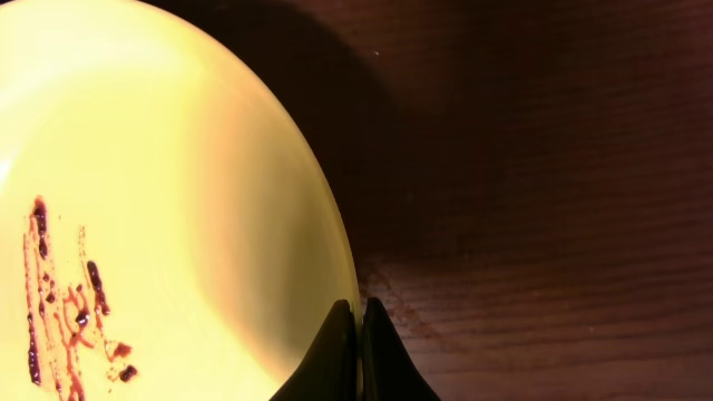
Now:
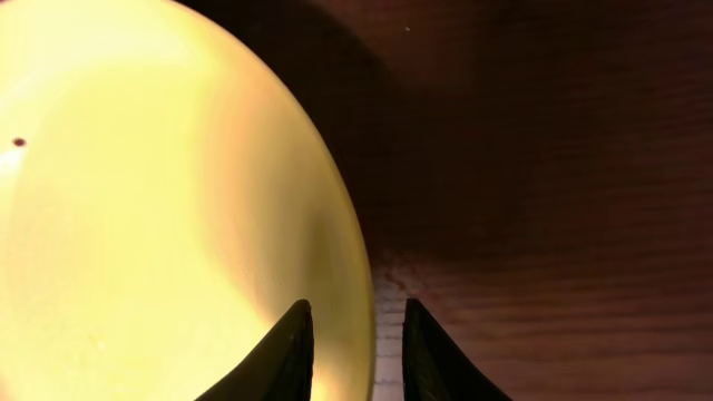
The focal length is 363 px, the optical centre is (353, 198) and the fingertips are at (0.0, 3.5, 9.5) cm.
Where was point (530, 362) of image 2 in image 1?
[503, 373]
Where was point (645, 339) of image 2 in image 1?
[611, 347]
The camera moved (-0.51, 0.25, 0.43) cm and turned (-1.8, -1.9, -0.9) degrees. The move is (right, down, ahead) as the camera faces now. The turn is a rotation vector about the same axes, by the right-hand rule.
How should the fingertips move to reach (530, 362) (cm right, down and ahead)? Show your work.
Same point in image 1: (503, 373)
Lens distortion: small
With the camera's turn undone = (503, 373) rotated by (1.8, 1.9, 0.9) degrees = (512, 364)
Parallax in x = 512 - 530 = -18 px
Pixels from centre = 512 - 353 = 159 px
Depth = (focal length × move right - pixels from centre × move ahead) / parallax = (363 × (-0.51) - 159 × 0.43) / (-18) = (-185.13 - 68.37) / (-18) = -253.5 / (-18) = 14.1 cm
Right of the camera = (x - centre x) × depth / focal length = (530 - 353) × 14.1 / 363 = 6.9 cm
Down from the camera = (y - centre y) × depth / focal length = (362 - 198) × 14.1 / 363 = 6.4 cm
Offset = (right, down, depth) - fingertips = (6.9, 6.4, 14.1) - (0.0, 3.5, 9.5) = (6.9, 2.9, 4.6) cm
Between the fingers? no
